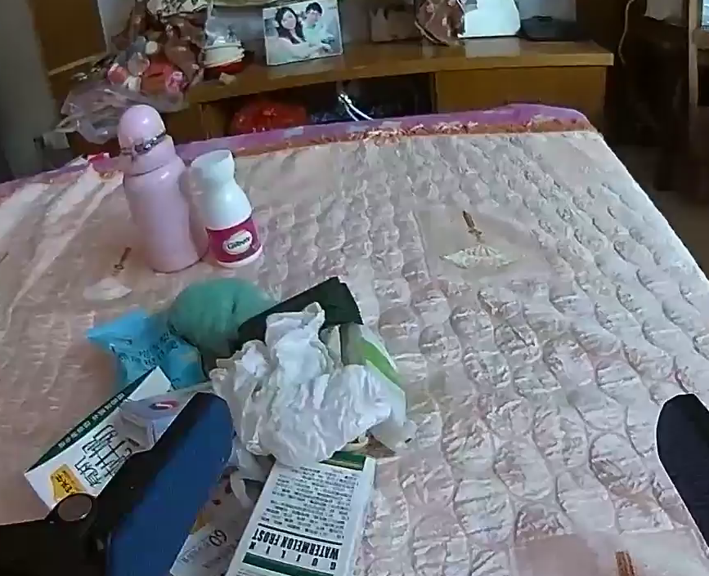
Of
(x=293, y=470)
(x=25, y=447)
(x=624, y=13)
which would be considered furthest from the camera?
(x=624, y=13)

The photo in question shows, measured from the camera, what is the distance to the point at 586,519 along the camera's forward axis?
0.228 meters

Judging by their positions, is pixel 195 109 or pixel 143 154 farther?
pixel 195 109

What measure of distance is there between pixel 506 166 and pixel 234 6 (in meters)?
1.398

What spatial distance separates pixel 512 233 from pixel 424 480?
0.906 ft

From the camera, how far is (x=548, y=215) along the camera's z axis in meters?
0.483

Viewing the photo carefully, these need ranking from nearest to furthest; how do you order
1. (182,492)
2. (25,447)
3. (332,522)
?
(182,492) → (332,522) → (25,447)

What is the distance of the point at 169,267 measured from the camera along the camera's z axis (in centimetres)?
50.3

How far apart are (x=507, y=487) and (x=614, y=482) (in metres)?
0.061

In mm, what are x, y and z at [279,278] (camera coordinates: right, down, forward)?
(-70, -8, 465)

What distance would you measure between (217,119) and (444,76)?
0.753m

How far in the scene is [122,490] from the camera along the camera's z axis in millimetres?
77

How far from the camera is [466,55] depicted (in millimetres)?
1386

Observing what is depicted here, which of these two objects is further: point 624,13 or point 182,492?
point 624,13

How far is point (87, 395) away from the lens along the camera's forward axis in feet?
1.230

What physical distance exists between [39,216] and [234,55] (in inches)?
41.81

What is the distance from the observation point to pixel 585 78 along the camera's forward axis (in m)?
1.332

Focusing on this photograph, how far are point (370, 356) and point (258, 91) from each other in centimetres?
149.4

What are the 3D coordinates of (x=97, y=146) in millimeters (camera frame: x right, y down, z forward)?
(-905, -461, 1537)

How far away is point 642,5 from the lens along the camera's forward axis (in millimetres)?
1309

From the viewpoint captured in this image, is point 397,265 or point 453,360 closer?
point 453,360

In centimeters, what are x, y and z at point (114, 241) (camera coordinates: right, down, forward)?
(-30.8, -5.3, 59.1)

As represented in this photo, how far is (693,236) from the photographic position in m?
1.159
